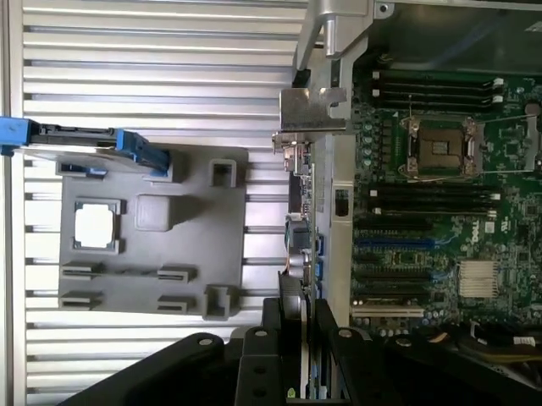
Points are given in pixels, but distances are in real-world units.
The segment joining the point at 167,74 and the point at 168,294 has a length of 27.0 cm.
The depth at the motherboard at 440,204 is 39.7 cm.
The point at 142,106 has a depth from the camera of 40.7 cm.
Measured from the camera, the point at 210,204 is 40.7 cm away.
The range from the camera to the point at 227,307 is 37.2 cm.
Looking through the camera, the point at 167,74 is about 40.6 cm away.
In camera coordinates, the point at 30,50 has a depth of 40.0 cm.
